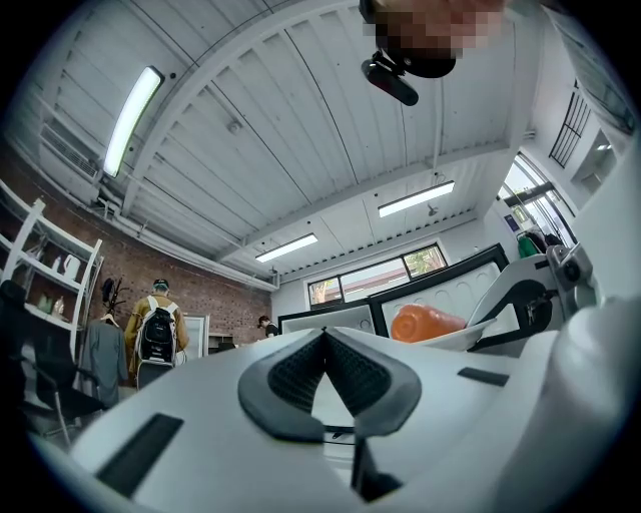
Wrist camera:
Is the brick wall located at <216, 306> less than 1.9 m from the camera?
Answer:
Nope
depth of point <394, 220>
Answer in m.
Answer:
Estimated at 2.77 m.
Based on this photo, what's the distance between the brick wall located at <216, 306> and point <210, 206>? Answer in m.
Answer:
About 1.95 m.
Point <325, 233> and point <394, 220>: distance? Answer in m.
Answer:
My estimate is 1.38 m.
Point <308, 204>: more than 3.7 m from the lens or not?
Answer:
Nope
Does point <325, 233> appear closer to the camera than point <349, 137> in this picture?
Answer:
Nope
